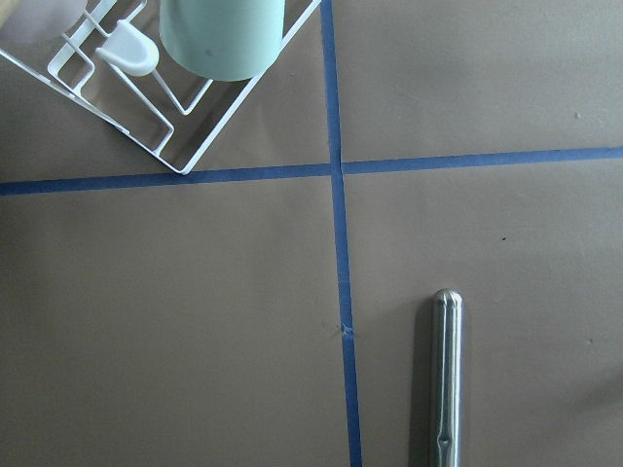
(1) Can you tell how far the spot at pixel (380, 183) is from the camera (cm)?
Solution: Somewhere near 37.0 cm.
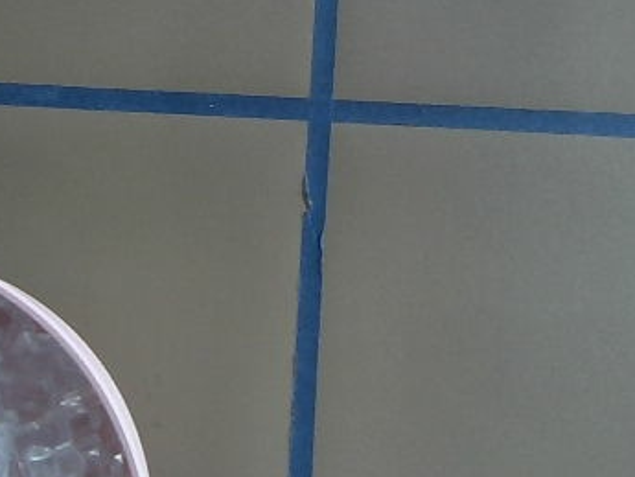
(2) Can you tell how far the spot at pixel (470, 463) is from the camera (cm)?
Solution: Somewhere near 37.3 cm.
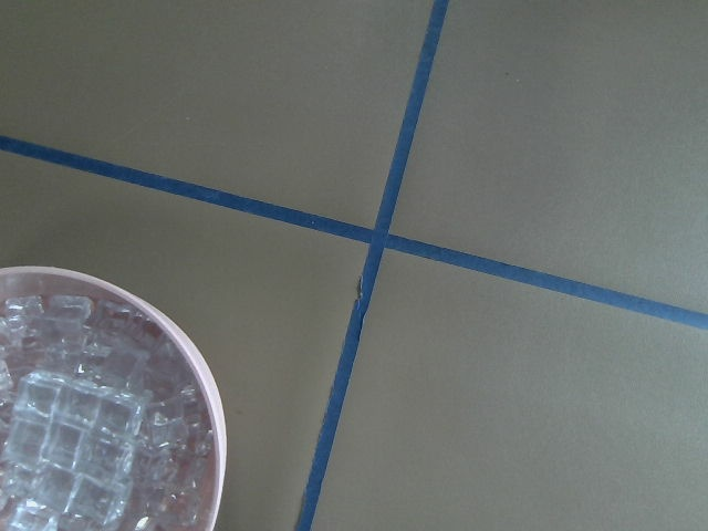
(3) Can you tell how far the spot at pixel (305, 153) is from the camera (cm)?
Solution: Somewhere near 36.0 cm.
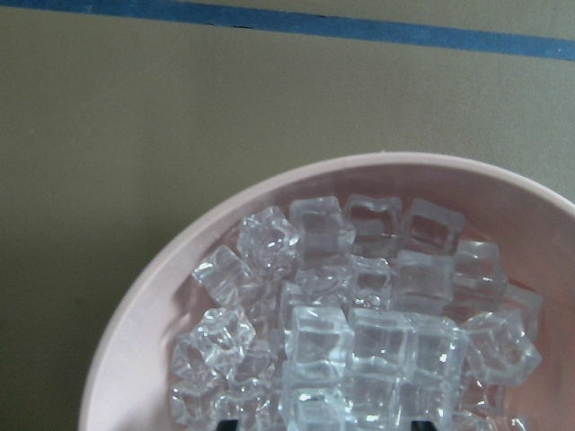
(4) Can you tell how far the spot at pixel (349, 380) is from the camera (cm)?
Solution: Somewhere near 17.4 cm.
